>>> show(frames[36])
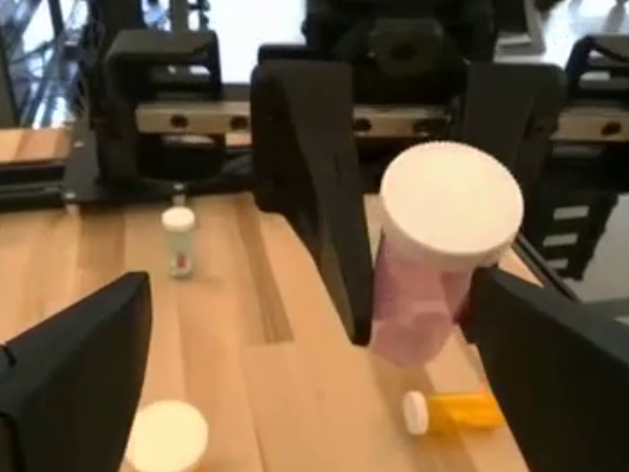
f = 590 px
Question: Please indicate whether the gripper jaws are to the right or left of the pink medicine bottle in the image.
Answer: left

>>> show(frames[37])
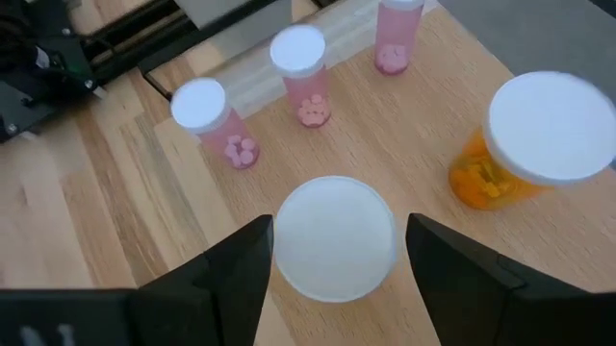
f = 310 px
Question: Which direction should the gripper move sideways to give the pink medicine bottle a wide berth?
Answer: right

